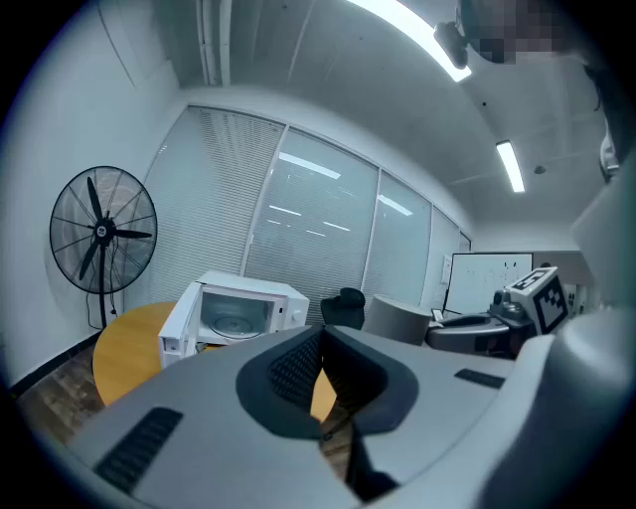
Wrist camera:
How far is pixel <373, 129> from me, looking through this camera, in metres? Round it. It's roughly 1.57 metres from the lens.
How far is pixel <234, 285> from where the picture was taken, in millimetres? 530 millimetres from the camera.
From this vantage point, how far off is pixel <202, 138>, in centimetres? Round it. The depth is 93 centimetres.
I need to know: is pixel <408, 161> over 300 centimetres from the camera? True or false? False
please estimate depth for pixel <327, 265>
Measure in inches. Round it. It's roughly 52 inches from the lens.
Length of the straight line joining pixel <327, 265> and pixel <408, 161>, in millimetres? Roughly 1961 millimetres in a straight line.
